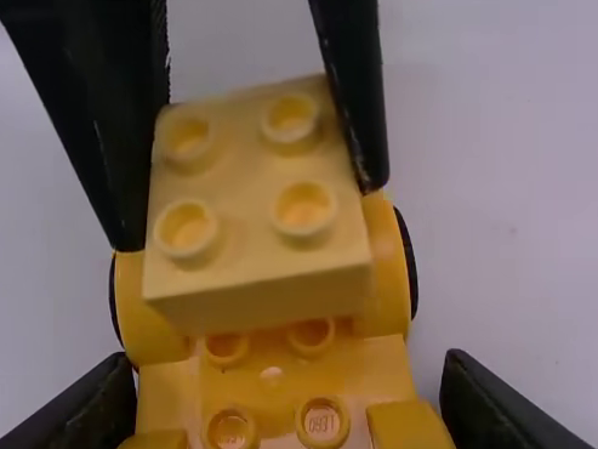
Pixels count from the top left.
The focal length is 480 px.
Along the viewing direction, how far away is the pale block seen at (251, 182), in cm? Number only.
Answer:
7.7
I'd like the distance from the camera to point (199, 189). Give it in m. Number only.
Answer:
0.076
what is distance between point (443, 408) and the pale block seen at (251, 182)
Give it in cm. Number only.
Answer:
5.9
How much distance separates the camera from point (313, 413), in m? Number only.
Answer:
0.083
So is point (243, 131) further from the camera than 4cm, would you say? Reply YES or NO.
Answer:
YES
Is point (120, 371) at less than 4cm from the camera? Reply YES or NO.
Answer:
NO
